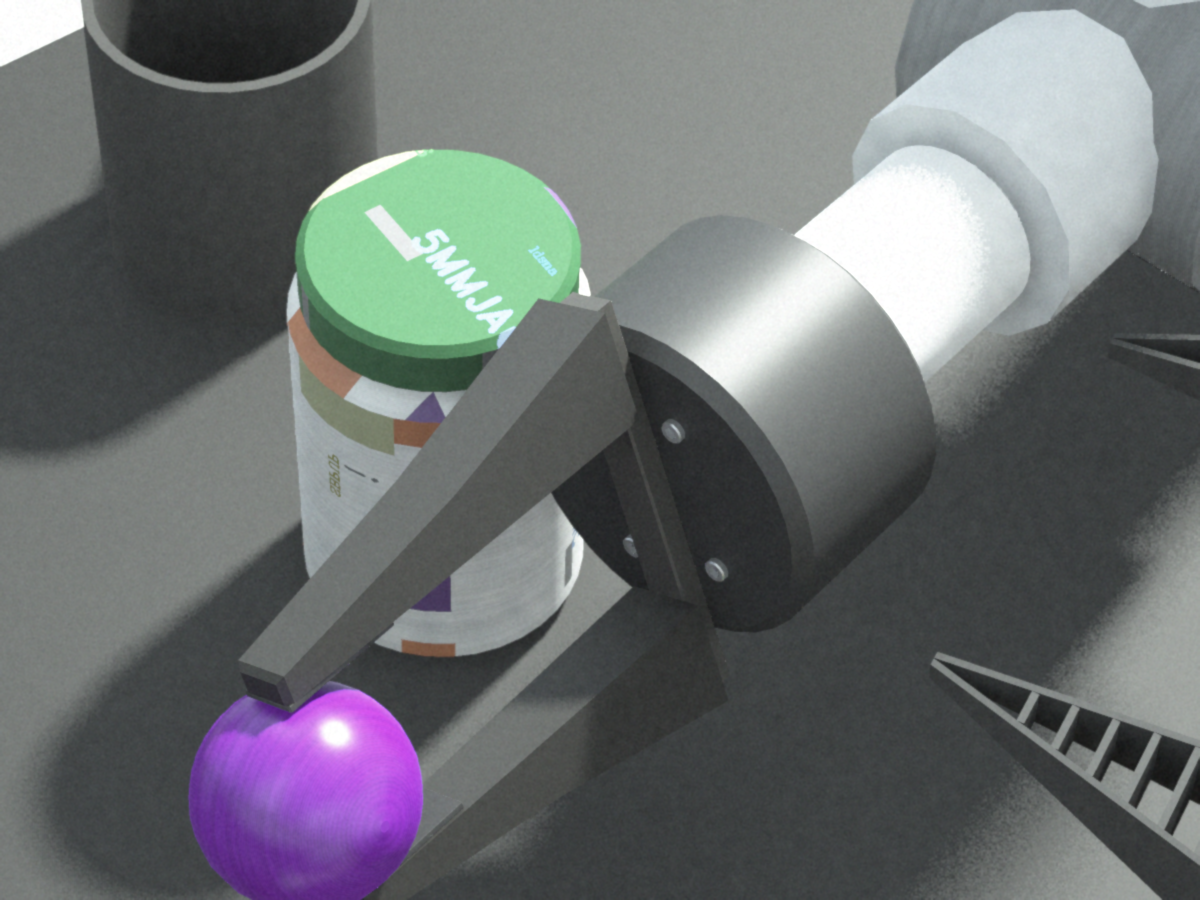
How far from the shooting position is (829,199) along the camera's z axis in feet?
2.85

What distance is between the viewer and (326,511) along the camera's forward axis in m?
0.74

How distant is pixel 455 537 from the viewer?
597 mm

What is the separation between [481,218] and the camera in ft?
2.32

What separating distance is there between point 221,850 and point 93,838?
164 mm

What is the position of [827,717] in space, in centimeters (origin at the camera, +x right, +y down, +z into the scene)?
(5.4, 6.3, 76.2)

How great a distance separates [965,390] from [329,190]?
196 mm

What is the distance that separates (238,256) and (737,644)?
0.531ft

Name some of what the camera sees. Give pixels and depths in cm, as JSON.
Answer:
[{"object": "ball", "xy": [306, 797], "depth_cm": 57.2}]

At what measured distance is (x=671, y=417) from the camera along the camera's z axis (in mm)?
629

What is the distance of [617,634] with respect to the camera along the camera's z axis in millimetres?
649

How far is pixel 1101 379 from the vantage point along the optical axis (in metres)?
0.83

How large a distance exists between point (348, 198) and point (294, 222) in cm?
10.3

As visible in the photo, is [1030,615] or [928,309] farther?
[1030,615]

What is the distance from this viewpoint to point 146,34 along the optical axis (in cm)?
83.4

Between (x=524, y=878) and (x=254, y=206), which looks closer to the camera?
(x=524, y=878)

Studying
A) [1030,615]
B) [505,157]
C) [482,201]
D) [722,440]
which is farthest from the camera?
[505,157]

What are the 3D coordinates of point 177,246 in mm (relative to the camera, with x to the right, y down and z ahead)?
(-107, -51, 816)
